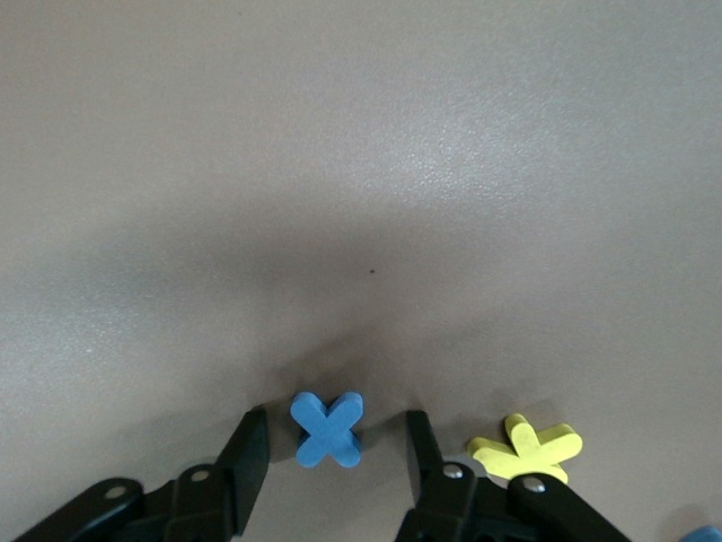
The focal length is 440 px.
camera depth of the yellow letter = 14.5 cm
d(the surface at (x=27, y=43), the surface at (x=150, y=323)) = 9.7 cm
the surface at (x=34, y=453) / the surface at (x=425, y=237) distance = 15.7 cm
